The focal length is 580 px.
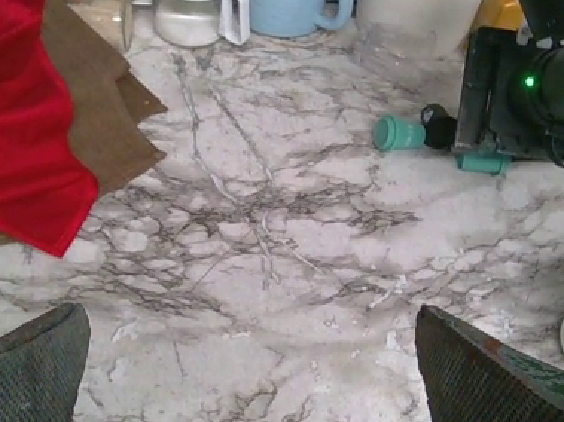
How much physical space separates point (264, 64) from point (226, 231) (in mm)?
236

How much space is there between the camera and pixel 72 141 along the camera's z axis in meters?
0.52

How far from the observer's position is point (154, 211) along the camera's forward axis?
1.620 feet

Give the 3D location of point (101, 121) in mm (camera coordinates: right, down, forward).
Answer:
(-165, -82, 532)

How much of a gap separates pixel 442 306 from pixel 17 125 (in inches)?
14.84

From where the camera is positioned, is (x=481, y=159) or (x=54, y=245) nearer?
(x=54, y=245)

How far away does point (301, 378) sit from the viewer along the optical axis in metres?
0.42

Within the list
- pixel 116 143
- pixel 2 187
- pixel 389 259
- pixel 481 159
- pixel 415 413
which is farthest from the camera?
pixel 481 159

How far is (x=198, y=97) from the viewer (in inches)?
23.47

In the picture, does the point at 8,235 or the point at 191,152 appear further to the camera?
the point at 191,152

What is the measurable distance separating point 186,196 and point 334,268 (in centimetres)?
14.2

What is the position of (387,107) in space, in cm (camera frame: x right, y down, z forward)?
(11.1, -10.9, 62.9)

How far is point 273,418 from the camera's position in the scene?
395mm

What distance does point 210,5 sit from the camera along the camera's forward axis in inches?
24.30

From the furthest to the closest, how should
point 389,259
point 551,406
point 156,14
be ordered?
1. point 156,14
2. point 389,259
3. point 551,406

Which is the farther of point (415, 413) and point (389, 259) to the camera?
point (389, 259)

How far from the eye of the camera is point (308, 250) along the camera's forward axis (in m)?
0.49

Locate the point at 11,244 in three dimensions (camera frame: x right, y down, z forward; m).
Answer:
(-0.215, 0.026, 0.451)

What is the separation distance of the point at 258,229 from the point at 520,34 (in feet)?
0.85

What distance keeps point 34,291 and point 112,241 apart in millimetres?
72

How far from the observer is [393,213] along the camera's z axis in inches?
21.01

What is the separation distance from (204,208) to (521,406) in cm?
42.9

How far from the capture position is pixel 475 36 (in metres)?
0.48
